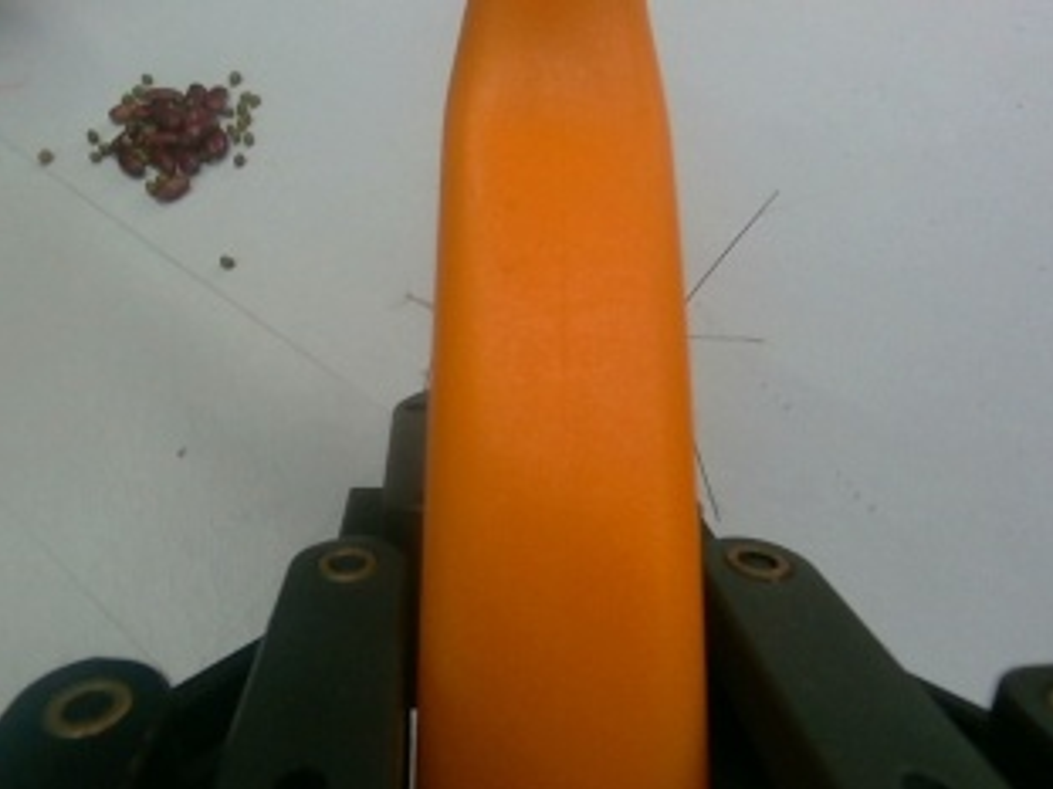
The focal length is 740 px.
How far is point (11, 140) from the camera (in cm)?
29.2
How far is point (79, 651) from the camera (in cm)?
19.3
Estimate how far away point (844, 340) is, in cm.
21.9
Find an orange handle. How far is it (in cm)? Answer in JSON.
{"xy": [560, 628], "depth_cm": 6.5}
